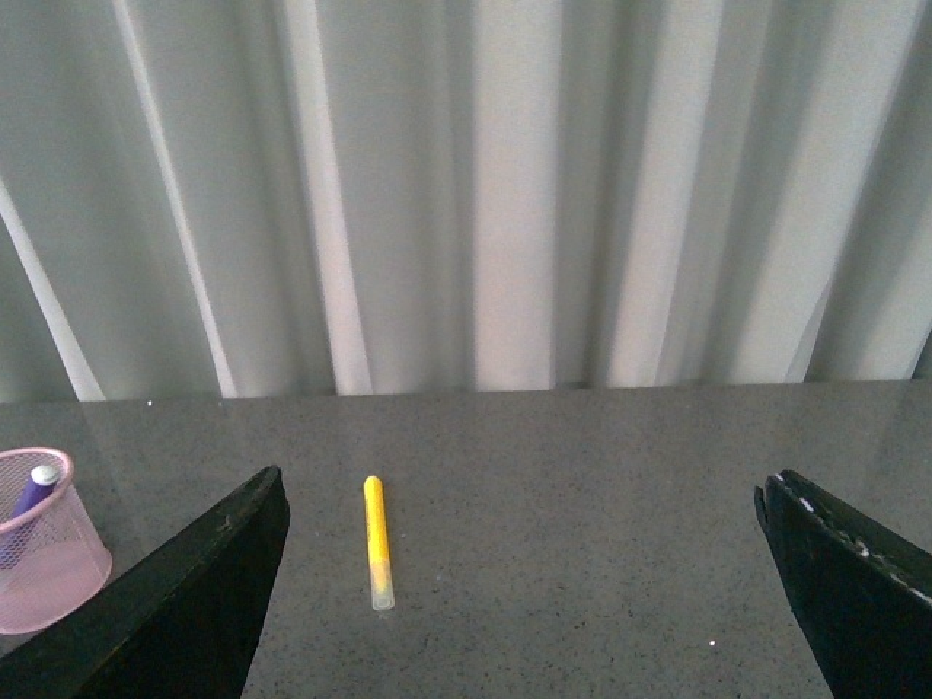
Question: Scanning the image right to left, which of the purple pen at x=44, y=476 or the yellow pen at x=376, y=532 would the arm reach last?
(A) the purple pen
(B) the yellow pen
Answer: A

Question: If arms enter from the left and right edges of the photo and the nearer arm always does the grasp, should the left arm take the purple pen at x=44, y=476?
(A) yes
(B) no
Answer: A

